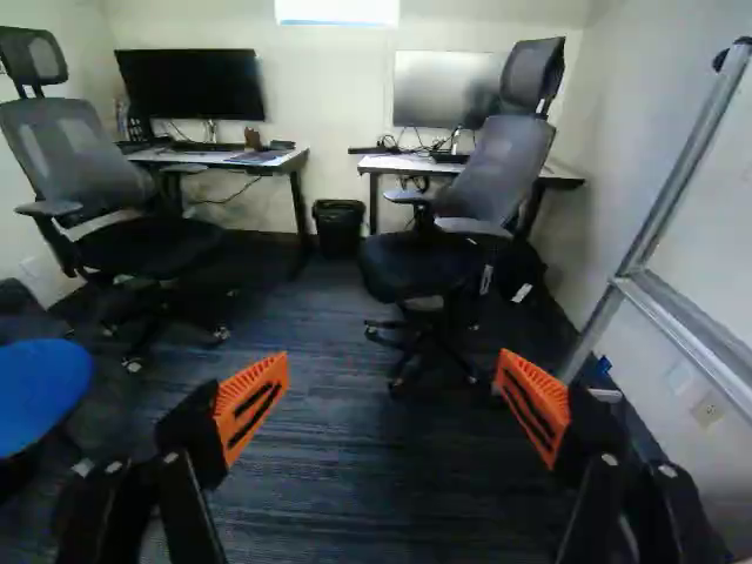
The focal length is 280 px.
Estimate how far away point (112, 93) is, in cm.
172.7
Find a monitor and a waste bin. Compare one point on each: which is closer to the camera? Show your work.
Monitor: at (170, 82), depth ≈ 161.2 cm
Waste bin: at (337, 217), depth ≈ 200.3 cm
Compare the depths: 161.2 < 200.3
Closer: monitor
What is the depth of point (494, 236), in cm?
79.3
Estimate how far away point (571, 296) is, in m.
1.59
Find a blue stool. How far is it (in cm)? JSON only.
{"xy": [61, 361], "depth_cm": 61.2}
